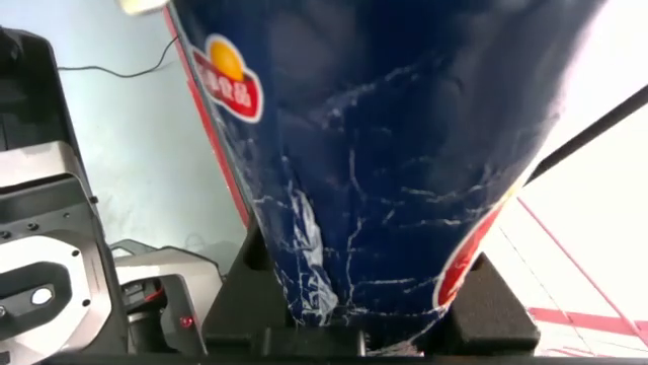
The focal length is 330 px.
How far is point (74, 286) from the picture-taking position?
13.97 inches

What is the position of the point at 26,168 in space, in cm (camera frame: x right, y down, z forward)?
(-33.5, -1.7, 37.6)

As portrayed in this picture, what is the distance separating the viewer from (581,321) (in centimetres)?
56.9

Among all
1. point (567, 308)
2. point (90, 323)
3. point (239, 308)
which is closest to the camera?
point (239, 308)

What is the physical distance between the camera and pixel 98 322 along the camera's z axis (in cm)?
34.7

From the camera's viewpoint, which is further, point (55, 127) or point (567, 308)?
point (567, 308)

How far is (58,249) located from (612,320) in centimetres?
78.6

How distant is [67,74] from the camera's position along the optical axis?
4.618 ft

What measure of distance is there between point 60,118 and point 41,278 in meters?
0.196

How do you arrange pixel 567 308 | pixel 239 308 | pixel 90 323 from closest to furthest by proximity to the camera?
pixel 239 308 → pixel 90 323 → pixel 567 308

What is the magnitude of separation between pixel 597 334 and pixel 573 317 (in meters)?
0.040

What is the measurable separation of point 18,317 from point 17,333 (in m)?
0.014

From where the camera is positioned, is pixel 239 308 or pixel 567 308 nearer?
pixel 239 308

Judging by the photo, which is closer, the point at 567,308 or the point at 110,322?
the point at 110,322

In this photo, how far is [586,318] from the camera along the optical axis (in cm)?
56.1

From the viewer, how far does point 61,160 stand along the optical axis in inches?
15.30

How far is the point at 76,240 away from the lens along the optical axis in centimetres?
37.7

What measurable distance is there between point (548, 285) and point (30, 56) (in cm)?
90.2

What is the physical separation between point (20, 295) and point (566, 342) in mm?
807

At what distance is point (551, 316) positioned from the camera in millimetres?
623

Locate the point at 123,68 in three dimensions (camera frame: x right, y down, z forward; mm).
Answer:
(-852, -495, 1418)

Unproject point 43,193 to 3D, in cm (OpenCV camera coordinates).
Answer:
(-31.6, 1.1, 37.6)

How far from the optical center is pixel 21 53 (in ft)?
1.419
